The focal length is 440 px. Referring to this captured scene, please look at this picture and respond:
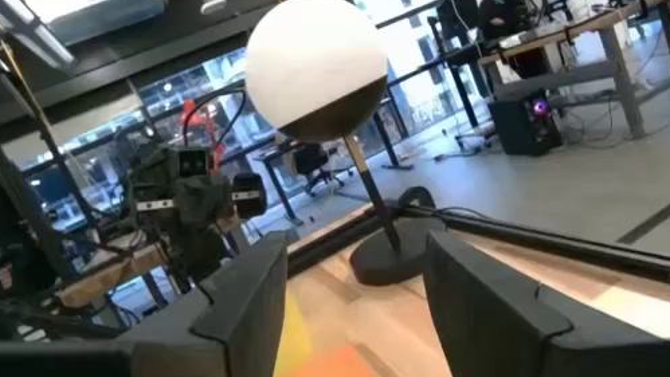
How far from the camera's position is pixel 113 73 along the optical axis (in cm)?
415.1

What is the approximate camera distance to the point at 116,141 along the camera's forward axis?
4.20 m

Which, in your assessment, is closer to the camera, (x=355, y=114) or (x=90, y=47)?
(x=355, y=114)

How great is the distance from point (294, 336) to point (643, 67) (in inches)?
156.10

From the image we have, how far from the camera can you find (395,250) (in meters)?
0.65

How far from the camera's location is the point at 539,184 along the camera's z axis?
2.98 metres

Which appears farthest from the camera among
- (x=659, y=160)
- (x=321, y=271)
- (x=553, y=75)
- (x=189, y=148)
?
(x=553, y=75)

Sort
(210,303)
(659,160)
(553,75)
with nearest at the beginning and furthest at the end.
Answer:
(210,303), (659,160), (553,75)

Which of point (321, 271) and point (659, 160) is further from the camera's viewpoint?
point (659, 160)

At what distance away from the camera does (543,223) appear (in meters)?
2.45

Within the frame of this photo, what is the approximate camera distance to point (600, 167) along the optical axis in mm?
2835

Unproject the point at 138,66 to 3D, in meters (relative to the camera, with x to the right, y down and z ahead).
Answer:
(-1.927, -1.201, 4.200)

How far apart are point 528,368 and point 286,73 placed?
1.653ft

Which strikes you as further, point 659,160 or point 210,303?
point 659,160

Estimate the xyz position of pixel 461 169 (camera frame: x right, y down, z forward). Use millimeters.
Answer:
(1149, -174, 4024)

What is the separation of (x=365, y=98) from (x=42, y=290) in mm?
1722

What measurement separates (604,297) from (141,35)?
462.1cm

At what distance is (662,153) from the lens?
264.7cm

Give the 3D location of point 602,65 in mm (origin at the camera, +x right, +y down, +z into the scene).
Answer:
(1830, -848, 3009)

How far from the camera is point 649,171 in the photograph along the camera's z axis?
2504 mm

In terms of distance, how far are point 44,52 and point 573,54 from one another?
4.39 metres

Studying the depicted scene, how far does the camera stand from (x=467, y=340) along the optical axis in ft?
0.28

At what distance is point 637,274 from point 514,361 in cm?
42.6
